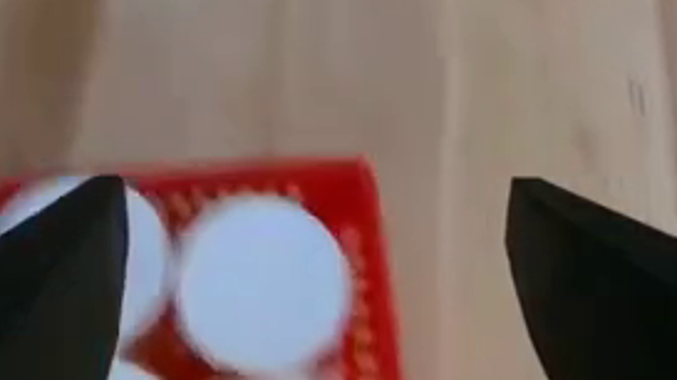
Would a finger opening of 0.021 m be too small for the white cap at (264, 274)? Answer: yes
From the white cap at (264, 274), is the slotted red basket at (328, 187) down or up in the frame? Answer: up
